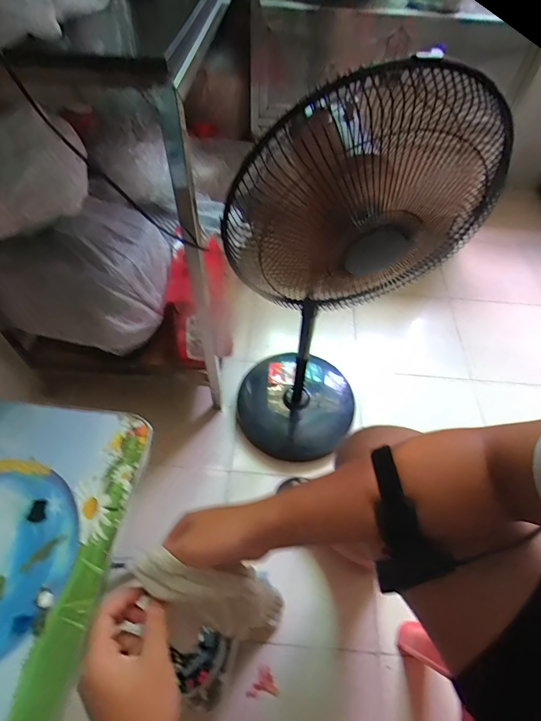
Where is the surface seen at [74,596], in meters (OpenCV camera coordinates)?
(-0.194, 0.233, 0.384)

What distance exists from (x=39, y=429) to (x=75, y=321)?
391 millimetres

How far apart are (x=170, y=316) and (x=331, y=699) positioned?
2.957 feet

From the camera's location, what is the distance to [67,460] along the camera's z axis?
47.0 cm

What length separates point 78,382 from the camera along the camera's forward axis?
1042mm

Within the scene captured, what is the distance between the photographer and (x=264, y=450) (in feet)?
3.365

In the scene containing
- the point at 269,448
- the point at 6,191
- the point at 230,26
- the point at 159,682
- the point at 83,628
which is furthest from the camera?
the point at 230,26

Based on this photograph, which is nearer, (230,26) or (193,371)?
(193,371)

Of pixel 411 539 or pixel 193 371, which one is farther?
pixel 193 371

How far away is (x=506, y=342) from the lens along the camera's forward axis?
4.415ft

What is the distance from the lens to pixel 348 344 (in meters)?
1.403

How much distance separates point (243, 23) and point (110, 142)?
55.6 cm

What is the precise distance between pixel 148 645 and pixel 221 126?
57.74 inches

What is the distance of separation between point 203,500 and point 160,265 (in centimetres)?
57.8

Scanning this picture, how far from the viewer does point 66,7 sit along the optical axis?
452 mm

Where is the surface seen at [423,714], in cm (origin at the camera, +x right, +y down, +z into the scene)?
(29.0, 67.2, 73.9)

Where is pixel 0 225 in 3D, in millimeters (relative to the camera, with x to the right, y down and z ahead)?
(-478, -239, 688)

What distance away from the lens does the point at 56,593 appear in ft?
1.261

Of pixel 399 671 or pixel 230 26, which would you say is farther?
pixel 230 26

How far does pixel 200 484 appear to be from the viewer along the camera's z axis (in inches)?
38.61

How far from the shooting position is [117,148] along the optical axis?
1022 millimetres

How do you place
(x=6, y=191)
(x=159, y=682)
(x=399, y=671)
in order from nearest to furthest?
(x=159, y=682) → (x=6, y=191) → (x=399, y=671)

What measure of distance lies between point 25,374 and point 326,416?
31.69 inches
